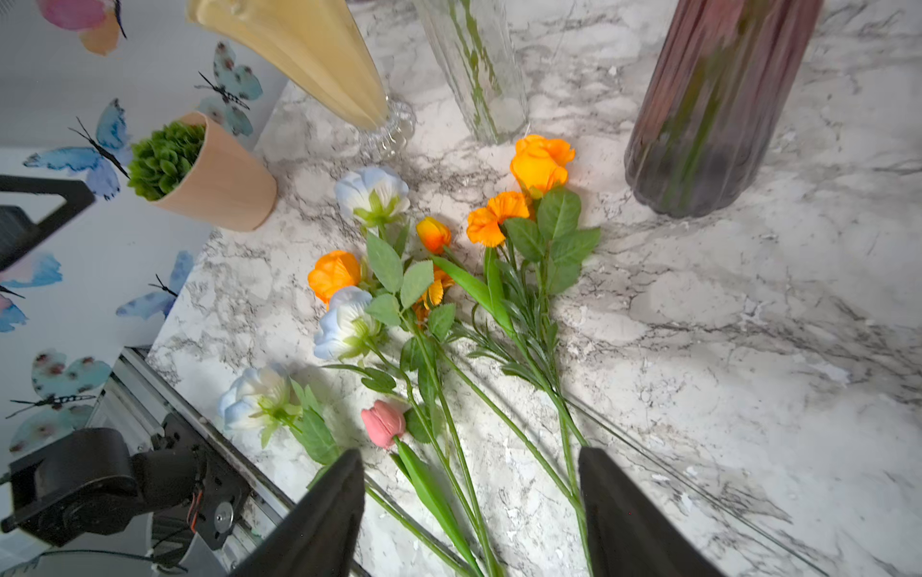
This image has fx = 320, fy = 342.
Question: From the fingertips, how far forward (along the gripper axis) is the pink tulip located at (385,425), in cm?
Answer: Approximately 16.5 centimeters.

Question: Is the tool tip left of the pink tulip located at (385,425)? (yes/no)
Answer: no

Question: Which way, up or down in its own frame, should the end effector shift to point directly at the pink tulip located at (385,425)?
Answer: Down.

